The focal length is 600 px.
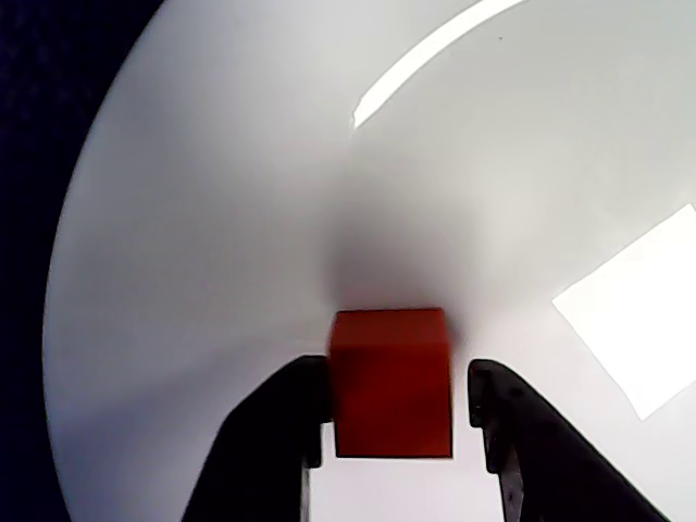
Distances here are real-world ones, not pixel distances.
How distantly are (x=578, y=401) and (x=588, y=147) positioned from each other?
0.184 feet

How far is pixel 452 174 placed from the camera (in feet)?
0.376

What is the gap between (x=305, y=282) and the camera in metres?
0.117

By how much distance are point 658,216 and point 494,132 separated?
0.041 meters

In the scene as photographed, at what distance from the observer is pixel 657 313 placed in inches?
4.76

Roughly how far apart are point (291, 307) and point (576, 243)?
0.059 m

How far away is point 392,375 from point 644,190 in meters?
0.065

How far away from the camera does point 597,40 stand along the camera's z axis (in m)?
0.109

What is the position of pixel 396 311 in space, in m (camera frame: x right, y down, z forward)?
(0.001, 0.010, 0.116)

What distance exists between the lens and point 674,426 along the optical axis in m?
0.128

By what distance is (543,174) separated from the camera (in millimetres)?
115

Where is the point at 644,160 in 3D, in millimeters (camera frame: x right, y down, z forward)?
(53, -21, 115)

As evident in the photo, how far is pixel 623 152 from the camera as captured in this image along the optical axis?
0.374ft

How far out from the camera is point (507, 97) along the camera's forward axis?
11.0 centimetres

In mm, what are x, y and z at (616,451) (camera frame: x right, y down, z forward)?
(55, 47, 129)

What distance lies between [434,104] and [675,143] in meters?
0.054

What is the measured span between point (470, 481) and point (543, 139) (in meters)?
0.078

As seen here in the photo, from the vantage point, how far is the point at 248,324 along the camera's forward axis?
11.7 cm
